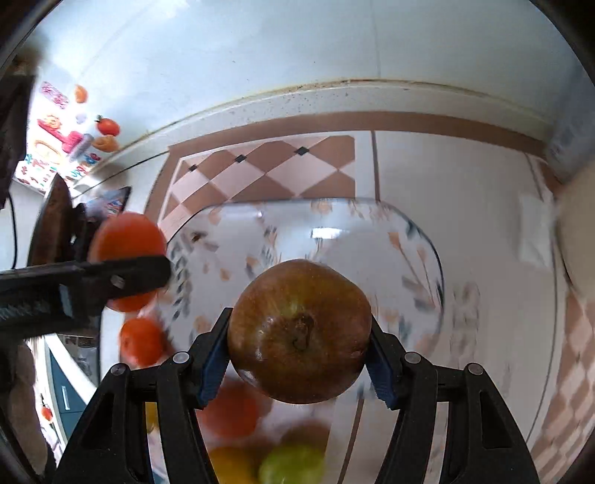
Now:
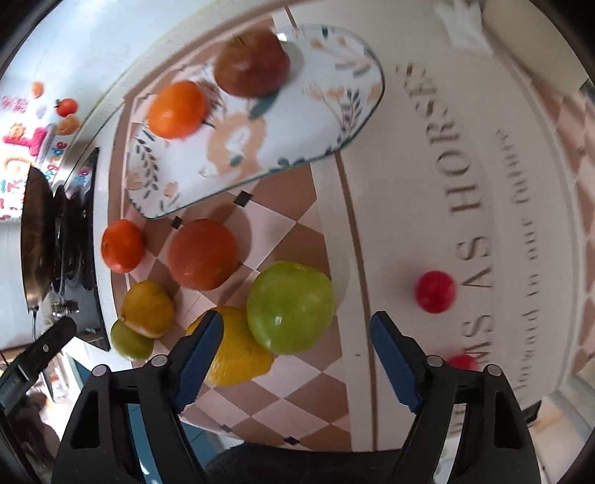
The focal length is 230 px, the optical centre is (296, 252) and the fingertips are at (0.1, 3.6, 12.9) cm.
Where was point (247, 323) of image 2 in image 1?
[257, 472]
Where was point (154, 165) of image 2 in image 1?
[188, 283]
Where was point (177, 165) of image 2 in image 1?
[212, 300]
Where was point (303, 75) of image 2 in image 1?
[367, 277]
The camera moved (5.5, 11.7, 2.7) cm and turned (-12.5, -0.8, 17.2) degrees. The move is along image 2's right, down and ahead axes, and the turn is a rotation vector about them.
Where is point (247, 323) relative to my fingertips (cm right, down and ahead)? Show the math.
Match in image 1: (257, 472)
Lens distortion: too large to triangulate
Depth by eye ≈ 15.1 cm
Right of the camera ≈ -3.4 cm
Down from the camera ≈ 4.8 cm
Offset = (right, down, depth) − fingertips = (-3.4, 4.8, 15.1) − (0.1, 3.6, 12.9) = (-3.5, 1.2, 2.2) cm
Between the fingers? no
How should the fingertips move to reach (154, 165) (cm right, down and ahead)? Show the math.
Match in image 1: (188, 283)
Lens distortion: too large to triangulate
Depth by eye ≈ 21.5 cm
Right of the camera ≈ -16.3 cm
Down from the camera ≈ -10.0 cm
Offset = (right, down, depth) − fingertips = (-16.3, -10.0, 21.5) − (0.1, 3.6, 12.9) = (-16.4, -13.6, 8.6) cm
Between the fingers? no
